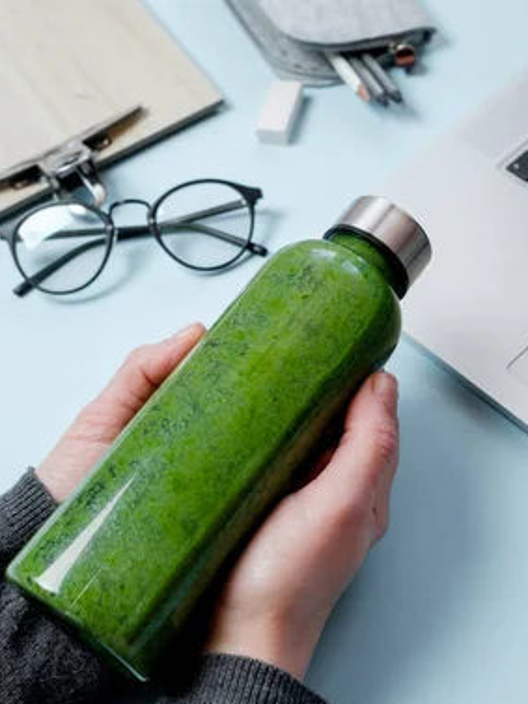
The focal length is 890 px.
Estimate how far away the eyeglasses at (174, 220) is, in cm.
63.2
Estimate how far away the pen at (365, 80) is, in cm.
67.7
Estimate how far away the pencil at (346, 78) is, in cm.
68.4
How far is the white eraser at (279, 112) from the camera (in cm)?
67.1
